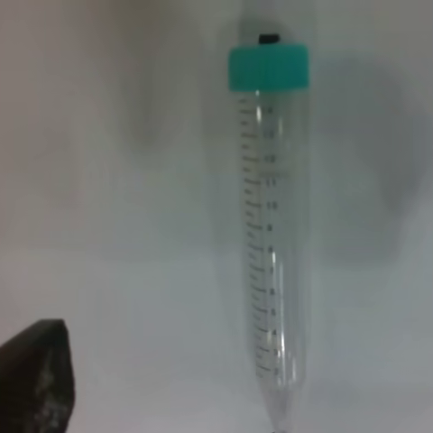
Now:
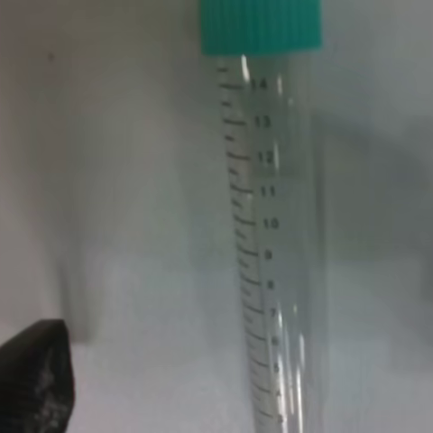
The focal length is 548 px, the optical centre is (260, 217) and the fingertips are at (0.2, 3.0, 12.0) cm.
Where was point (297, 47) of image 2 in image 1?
[293, 86]
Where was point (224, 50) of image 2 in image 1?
[244, 86]
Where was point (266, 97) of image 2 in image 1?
[272, 119]
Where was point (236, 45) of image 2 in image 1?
[253, 82]
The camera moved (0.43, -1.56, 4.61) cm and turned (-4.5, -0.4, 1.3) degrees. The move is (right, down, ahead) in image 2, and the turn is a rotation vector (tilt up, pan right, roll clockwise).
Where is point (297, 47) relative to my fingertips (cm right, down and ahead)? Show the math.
Match in image 1: (293, 86)
Lens distortion: small
With the camera's turn undone = (293, 86) rotated by (4.5, 0.4, -1.3) degrees = (294, 39)
Shift in y = 39 - 47 = -8 px, too small to triangulate
Estimated depth ≈ 10.4 cm
Right of the camera = (x - centre x) × depth / focal length = (297 - 260) × 10.4 / 548 = 0.7 cm
Down from the camera = (y - centre y) × depth / focal length = (47 - 217) × 10.4 / 548 = -3.2 cm
From the fingertips = (right, down, depth) - fingertips = (0.7, -3.2, 10.4) - (0.2, 3.0, 12.0) = (0.5, -6.2, -1.6) cm
If I closed now, would that point be between the fingertips? no
